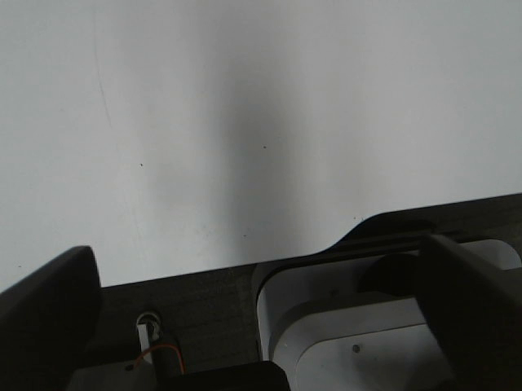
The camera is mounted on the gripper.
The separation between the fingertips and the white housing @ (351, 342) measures 43.6 cm.
